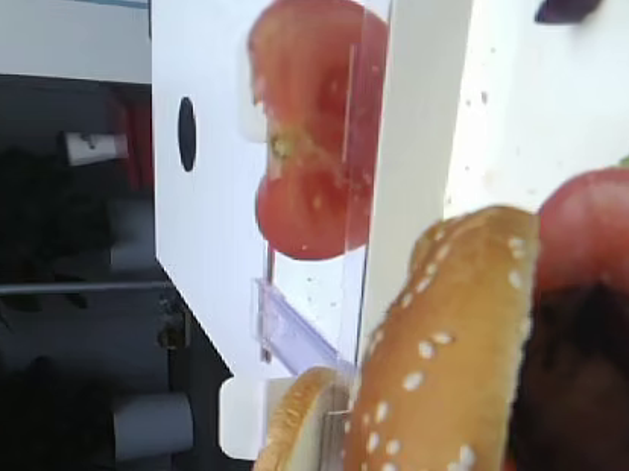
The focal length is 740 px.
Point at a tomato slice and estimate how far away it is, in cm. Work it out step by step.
Location: (319, 49)
Endpoints: (269, 128), (379, 128)
Size in the image = 379 - 269 = 110 px
Actual size: about 3.9 cm
Depth = focal length * actual size / size in the image = 740 * 3.9 / 110 = 26.2 cm
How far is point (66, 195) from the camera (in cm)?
303.7
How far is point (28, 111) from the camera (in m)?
2.942
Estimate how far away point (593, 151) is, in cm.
19.2
